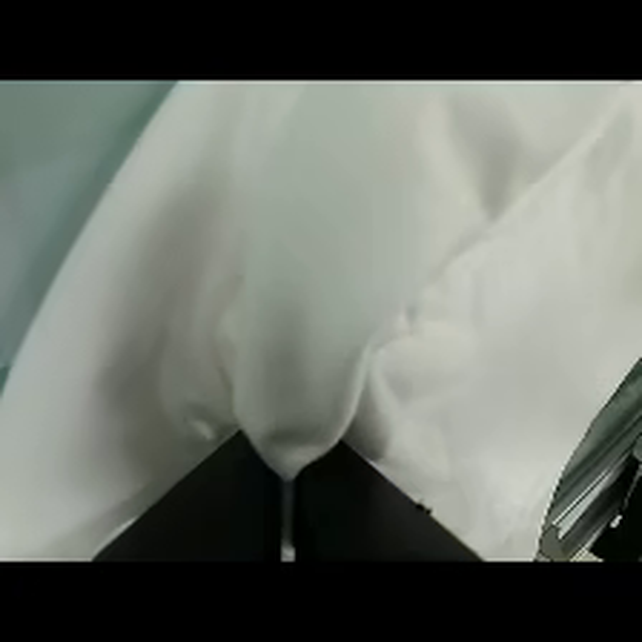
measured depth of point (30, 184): 131 mm.
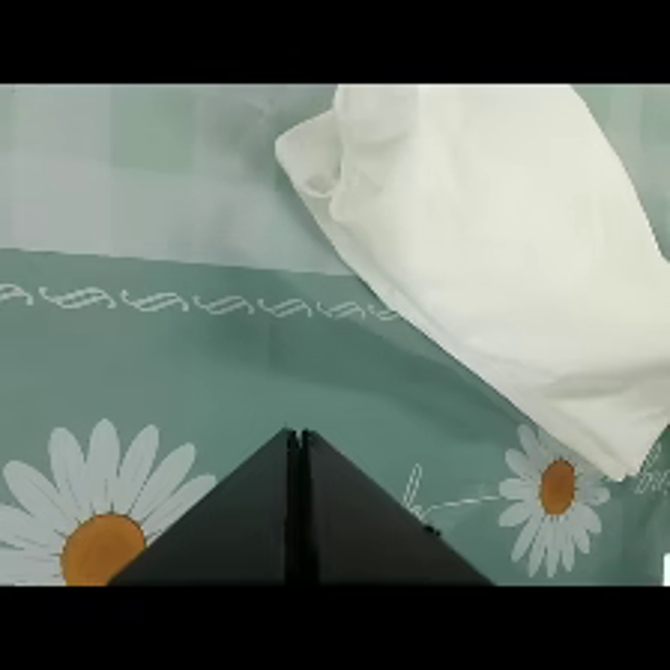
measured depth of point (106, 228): 309 mm.
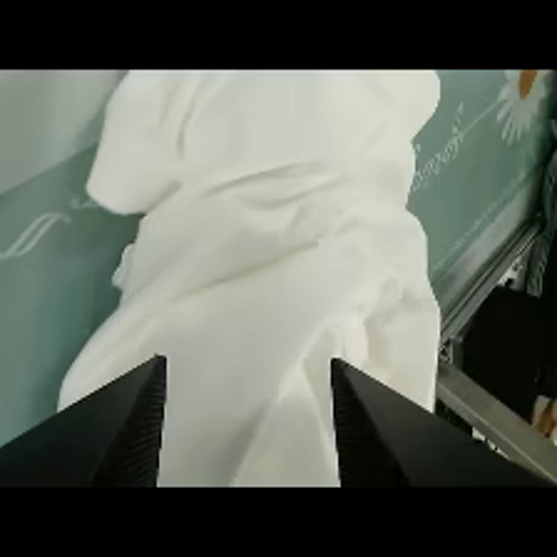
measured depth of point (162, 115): 243 mm.
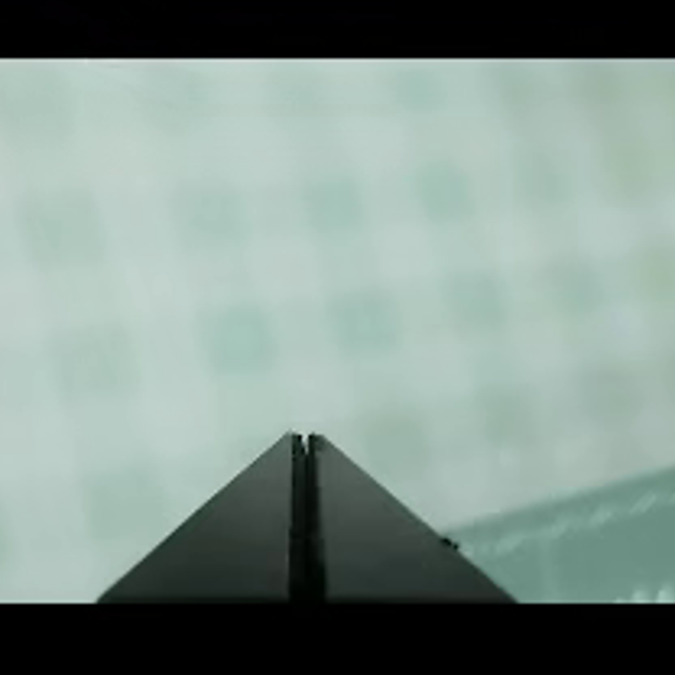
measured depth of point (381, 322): 466 mm.
